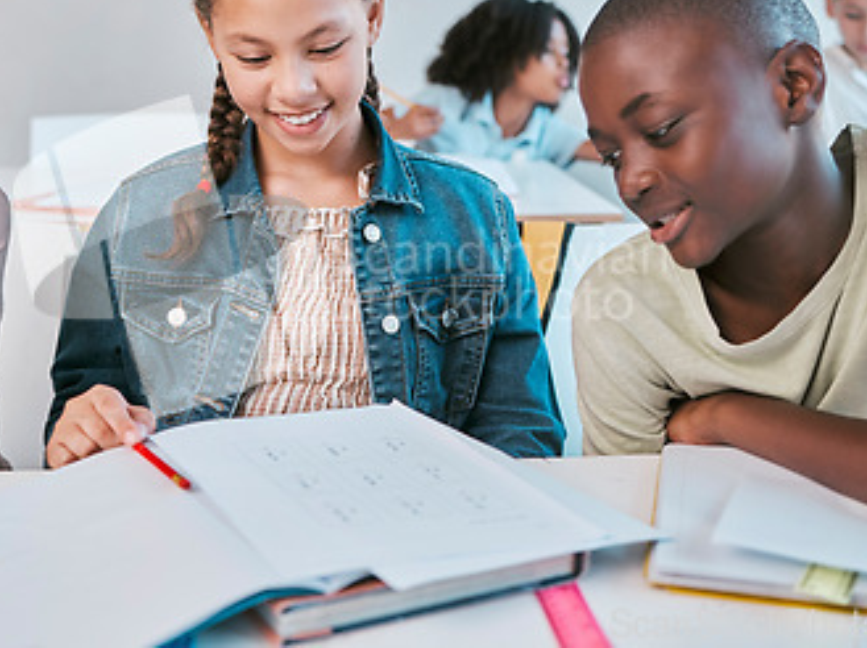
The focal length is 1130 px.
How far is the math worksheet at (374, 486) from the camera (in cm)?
62.5
